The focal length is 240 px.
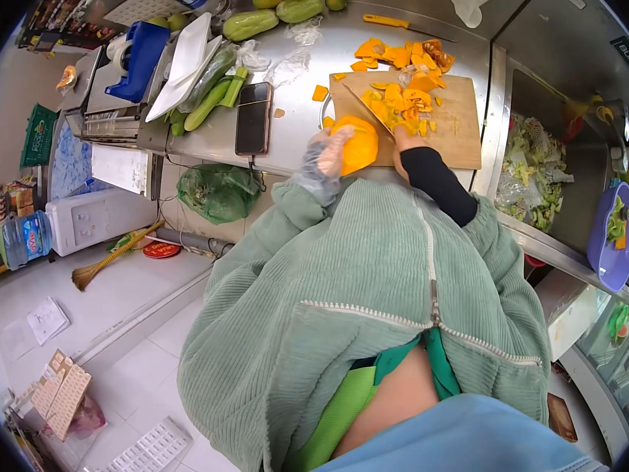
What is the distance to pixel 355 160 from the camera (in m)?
0.37

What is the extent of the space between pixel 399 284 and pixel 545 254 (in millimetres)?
551

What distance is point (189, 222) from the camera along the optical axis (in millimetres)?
1618

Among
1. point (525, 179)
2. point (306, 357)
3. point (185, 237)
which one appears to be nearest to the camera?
point (306, 357)

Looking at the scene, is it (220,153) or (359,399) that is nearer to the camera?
(359,399)

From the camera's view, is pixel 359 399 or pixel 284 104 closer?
pixel 359 399

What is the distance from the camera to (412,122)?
38.3 centimetres

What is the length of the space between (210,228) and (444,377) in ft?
5.88

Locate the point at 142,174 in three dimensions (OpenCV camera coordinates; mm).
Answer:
(-484, -172, 535)

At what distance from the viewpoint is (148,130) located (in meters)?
0.46

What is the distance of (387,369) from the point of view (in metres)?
0.15

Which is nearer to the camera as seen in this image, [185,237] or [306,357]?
[306,357]

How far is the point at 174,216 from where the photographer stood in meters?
1.67

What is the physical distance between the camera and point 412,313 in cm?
17.6

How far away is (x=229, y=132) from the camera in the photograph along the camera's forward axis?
49.3 centimetres

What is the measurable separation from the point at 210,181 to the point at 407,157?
3.979 feet

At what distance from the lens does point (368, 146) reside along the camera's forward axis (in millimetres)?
376

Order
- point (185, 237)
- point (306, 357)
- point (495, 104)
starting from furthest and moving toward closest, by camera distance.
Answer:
point (185, 237), point (495, 104), point (306, 357)

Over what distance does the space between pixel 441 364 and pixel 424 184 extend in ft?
0.91

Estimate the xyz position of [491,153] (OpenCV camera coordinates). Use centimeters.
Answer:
(36.8, -17.4, 38.5)

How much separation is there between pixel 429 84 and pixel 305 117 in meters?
0.26

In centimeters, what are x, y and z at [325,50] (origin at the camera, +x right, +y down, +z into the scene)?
(2.1, -40.1, 40.8)

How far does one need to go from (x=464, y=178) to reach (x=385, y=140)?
182 mm
